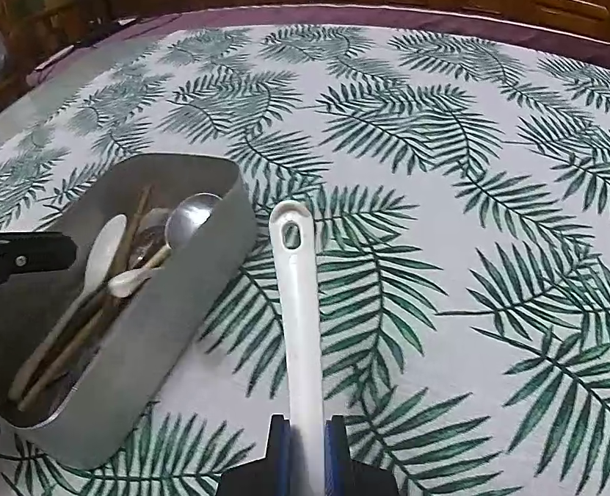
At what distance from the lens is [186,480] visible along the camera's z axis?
0.640ft

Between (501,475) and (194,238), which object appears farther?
(194,238)

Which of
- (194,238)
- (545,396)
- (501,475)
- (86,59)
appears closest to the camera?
(501,475)

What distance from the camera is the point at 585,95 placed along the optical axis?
435 millimetres

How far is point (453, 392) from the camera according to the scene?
210 millimetres

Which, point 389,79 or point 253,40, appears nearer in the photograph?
point 389,79

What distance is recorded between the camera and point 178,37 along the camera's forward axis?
810mm

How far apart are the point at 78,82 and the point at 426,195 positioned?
72.7cm

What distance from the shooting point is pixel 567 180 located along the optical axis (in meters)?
0.32

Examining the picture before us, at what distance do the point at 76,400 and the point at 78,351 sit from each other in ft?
0.28

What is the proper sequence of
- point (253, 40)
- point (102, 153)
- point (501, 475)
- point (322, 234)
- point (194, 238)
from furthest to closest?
point (253, 40)
point (102, 153)
point (322, 234)
point (194, 238)
point (501, 475)

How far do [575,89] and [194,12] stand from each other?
57.14 inches

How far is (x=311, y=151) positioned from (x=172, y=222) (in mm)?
143

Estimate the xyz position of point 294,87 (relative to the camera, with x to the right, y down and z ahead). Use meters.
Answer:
(-0.012, -0.189, 0.507)

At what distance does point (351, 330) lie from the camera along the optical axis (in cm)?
24.8

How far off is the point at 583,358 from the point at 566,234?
0.338 ft

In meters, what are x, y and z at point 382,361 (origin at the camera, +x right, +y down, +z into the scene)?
(0.041, 0.059, 0.230)

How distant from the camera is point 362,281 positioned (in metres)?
0.27

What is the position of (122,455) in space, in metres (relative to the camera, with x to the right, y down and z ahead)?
(-0.099, 0.108, 0.210)

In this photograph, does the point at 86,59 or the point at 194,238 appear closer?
the point at 194,238

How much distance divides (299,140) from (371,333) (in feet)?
0.74

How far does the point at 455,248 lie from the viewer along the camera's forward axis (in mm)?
282

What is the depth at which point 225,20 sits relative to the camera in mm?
1297
